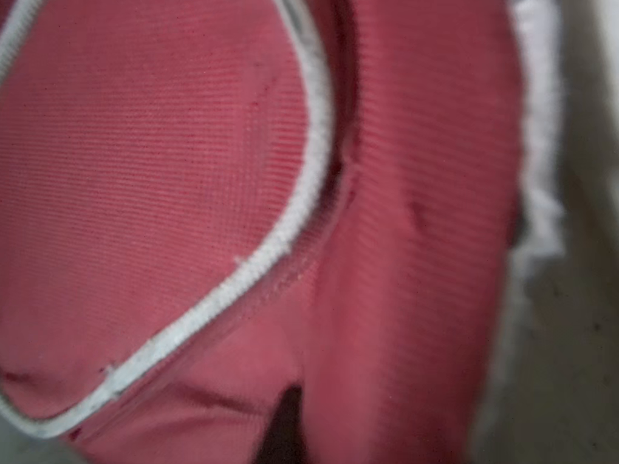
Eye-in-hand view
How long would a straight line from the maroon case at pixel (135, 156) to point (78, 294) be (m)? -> About 0.050 meters
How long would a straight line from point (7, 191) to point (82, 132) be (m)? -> About 0.047 meters
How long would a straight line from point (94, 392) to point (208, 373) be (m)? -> About 0.041 meters
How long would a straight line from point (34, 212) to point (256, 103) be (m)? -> About 0.085 meters
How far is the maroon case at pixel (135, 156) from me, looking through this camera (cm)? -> About 9.4 centimeters
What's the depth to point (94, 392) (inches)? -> About 5.1 inches
